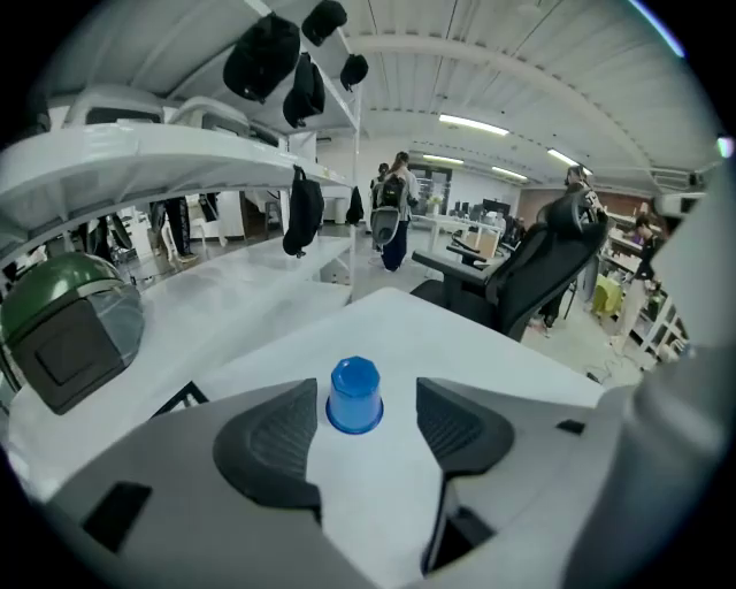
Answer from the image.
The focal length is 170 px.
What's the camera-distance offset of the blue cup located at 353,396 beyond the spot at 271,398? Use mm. 87 mm
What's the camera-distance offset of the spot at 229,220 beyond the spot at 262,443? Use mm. 2583 mm
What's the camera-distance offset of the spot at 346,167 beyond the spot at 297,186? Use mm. 3614 mm
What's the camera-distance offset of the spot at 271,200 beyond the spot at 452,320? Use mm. 1164 mm
